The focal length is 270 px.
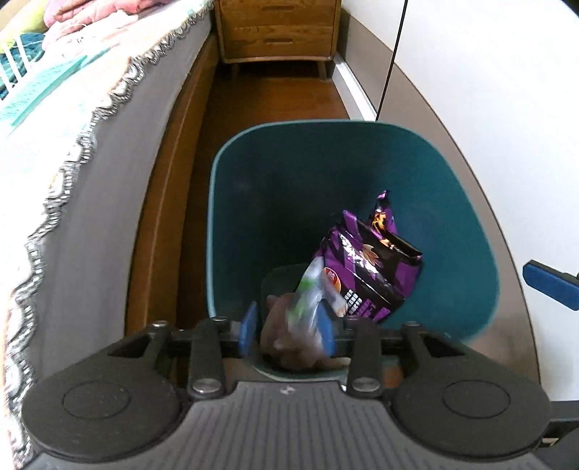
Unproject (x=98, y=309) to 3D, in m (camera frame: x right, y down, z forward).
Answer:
(-0.215, 0.081, 0.246)

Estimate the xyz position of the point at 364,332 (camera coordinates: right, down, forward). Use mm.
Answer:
(27, 32, 86)

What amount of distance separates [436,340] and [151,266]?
15.08 inches

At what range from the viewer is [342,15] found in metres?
0.871

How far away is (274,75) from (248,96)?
0.730ft

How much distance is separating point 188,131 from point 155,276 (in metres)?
0.368

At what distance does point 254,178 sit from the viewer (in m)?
0.272

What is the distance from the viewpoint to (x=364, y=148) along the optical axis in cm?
27.4

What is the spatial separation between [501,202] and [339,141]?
26.5 centimetres

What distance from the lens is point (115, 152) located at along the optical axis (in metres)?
0.294

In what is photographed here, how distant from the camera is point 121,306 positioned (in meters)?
0.300

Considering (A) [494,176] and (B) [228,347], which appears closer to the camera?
(B) [228,347]

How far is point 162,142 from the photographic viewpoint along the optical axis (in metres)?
0.477

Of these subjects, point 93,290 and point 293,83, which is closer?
point 93,290

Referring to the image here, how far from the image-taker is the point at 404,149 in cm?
26.1

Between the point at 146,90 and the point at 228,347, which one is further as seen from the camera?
the point at 146,90

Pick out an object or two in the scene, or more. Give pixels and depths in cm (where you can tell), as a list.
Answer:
- crumpled clear wrapper (311, 300)
- teal bin (452, 203): 22.0 cm
- purple bag (369, 264): 28.7 cm

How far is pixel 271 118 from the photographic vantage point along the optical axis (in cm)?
92.1
